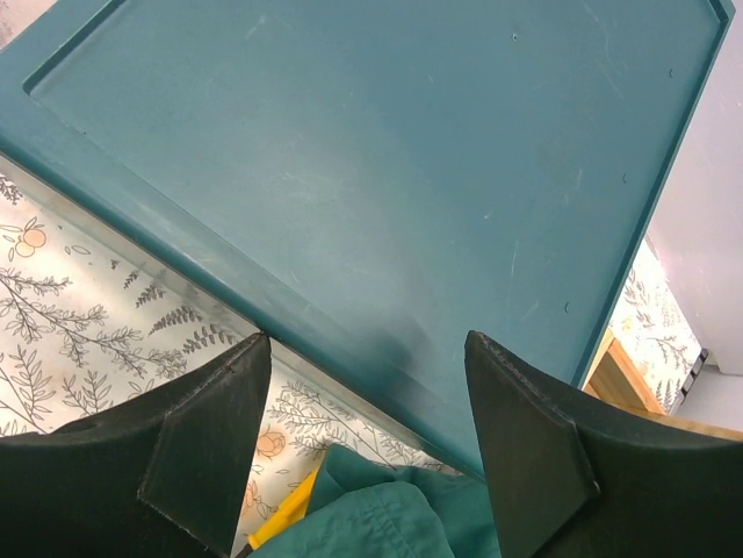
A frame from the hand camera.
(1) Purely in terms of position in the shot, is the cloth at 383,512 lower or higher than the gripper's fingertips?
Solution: Lower.
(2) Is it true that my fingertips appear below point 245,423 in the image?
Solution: No.
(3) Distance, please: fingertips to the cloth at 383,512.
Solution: 0.152 m.
